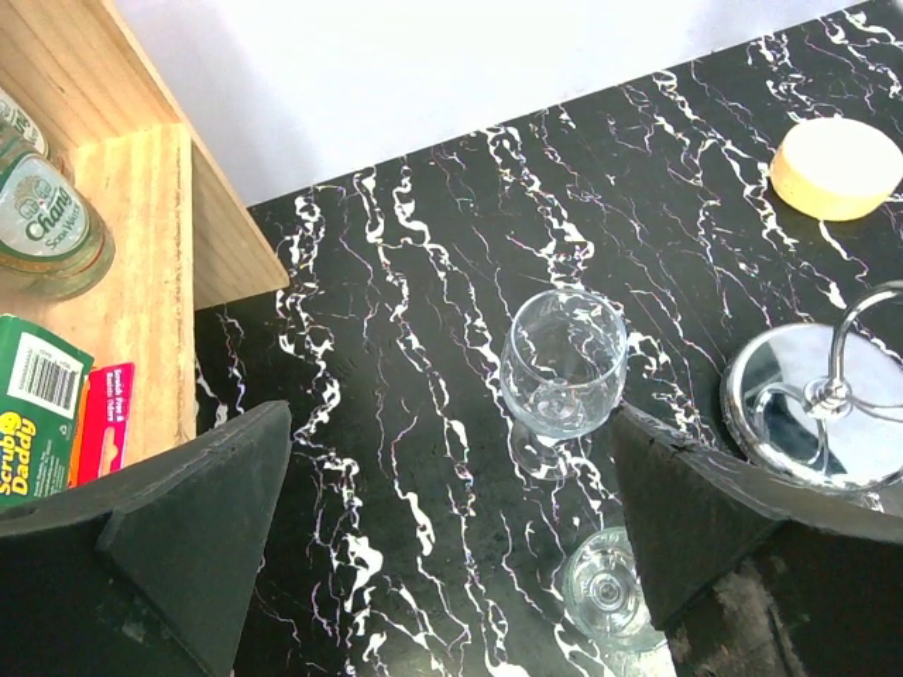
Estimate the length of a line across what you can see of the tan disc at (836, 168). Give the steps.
Physical size ≈ 10.7 cm
Opposite edges: (809, 215), (864, 123)
Apparent size = sqrt((864 - 809)^2 + (215 - 123)^2) = 107 px
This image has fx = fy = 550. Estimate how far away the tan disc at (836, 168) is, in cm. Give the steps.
Depth = focal length * physical size / apparent size = 550 * 10.7 / 107 = 55.0 cm
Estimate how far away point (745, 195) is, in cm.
57.0
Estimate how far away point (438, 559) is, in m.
0.44
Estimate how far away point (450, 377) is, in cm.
51.1
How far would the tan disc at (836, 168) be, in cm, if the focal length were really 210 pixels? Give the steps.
Depth = focal length * physical size / apparent size = 210 * 10.7 / 107 = 21.0 cm
